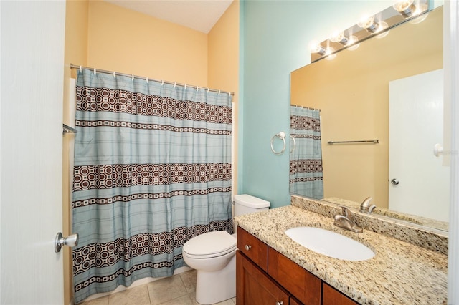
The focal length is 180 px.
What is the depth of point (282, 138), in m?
1.587
